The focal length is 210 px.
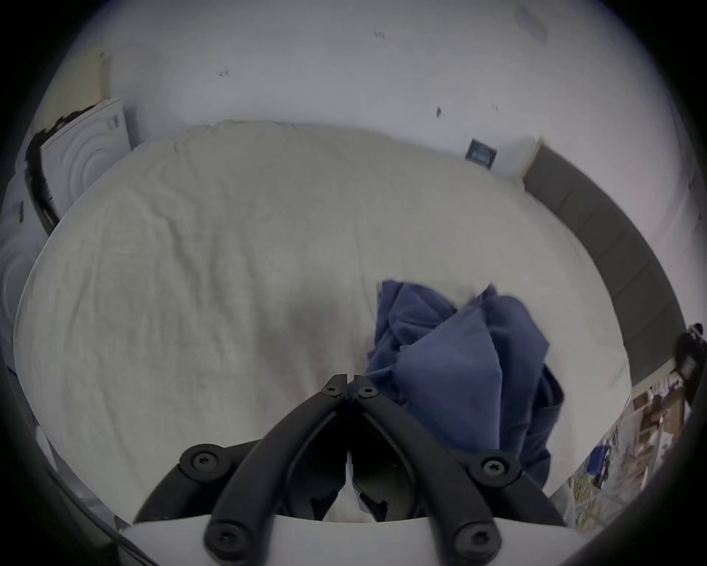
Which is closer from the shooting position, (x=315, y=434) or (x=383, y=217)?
(x=315, y=434)

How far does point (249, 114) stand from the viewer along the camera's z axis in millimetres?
664

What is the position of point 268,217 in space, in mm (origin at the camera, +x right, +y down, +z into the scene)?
(-119, -93, 269)

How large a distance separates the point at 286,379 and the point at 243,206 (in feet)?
0.826

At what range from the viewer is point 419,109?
0.688m

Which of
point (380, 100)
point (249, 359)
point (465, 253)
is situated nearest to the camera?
point (249, 359)

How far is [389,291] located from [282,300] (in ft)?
0.366

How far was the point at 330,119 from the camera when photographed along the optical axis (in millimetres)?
732

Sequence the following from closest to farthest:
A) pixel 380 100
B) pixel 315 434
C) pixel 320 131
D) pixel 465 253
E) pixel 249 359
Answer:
1. pixel 315 434
2. pixel 249 359
3. pixel 465 253
4. pixel 320 131
5. pixel 380 100

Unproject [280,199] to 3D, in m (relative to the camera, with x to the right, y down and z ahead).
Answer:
(-0.114, -0.132, 0.298)

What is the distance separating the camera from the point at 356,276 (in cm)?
24.0

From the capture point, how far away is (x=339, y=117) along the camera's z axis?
728mm

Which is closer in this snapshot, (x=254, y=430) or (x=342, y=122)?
(x=254, y=430)

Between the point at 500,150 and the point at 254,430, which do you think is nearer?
the point at 254,430

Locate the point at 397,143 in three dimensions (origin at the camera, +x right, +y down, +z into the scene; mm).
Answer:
(166, -528, 664)

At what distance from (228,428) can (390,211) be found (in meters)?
0.360

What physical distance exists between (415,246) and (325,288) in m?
0.152

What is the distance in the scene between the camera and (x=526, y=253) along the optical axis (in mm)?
375

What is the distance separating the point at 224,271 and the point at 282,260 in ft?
0.225

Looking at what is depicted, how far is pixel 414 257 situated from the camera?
0.918ft

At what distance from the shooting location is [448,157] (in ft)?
2.406

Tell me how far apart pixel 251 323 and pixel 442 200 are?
434mm

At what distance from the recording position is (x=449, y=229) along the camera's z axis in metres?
0.345
